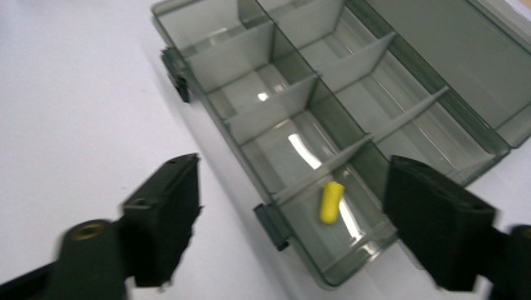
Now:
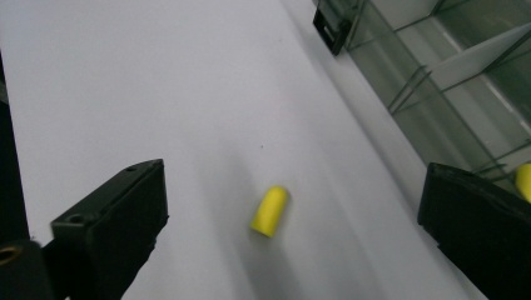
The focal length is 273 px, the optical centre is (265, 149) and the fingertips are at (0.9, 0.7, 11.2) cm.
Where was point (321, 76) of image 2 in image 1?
[177, 121]
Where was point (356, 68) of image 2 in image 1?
[206, 111]
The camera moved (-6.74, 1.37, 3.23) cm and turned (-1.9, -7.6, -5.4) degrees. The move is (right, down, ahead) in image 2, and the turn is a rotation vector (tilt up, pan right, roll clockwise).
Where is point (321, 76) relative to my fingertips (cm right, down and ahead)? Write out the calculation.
Match in image 1: (177, 121)
Lens distortion: small
With the camera's turn undone = (177, 121) rotated by (1.9, 7.6, 5.4) degrees = (219, 107)
Parallax in x = 219 - 321 = -102 px
Pixels from centre = 219 - 265 = -46 px
Depth = (focal length * move right - pixels from centre * move ahead) / parallax = (273 * (-6.74) - (-46) * 3.23) / (-102) = (-1840.02 - (-148.58)) / (-102) = -1691.44 / (-102) = 16.6 cm
Right of the camera = (x - centre x) * depth / focal length = (321 - 265) * 16.6 / 273 = 3.4 cm
Down from the camera = (y - centre y) * depth / focal length = (76 - 149) * 16.6 / 273 = -4.4 cm
From the fingertips = (right, down, depth) - fingertips = (3.4, -4.4, 16.6) - (0.9, 0.7, 11.2) = (2.5, -5.1, 5.4) cm
Between the fingers? no
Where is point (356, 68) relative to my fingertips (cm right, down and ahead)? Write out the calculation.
Match in image 1: (206, 111)
Lens distortion: small
With the camera's turn undone = (206, 111) rotated by (1.9, 7.6, 5.4) degrees = (247, 99)
Parallax in x = 247 - 356 = -109 px
Pixels from centre = 247 - 265 = -18 px
Depth = (focal length * move right - pixels from centre * move ahead) / parallax = (273 * (-6.74) - (-18) * 3.23) / (-109) = (-1840.02 - (-58.14)) / (-109) = -1781.88 / (-109) = 16.3 cm
Right of the camera = (x - centre x) * depth / focal length = (356 - 265) * 16.3 / 273 = 5.4 cm
Down from the camera = (y - centre y) * depth / focal length = (68 - 149) * 16.3 / 273 = -4.8 cm
From the fingertips = (right, down, depth) - fingertips = (5.4, -4.8, 16.3) - (0.9, 0.7, 11.2) = (4.5, -5.5, 5.1) cm
Between the fingers? no
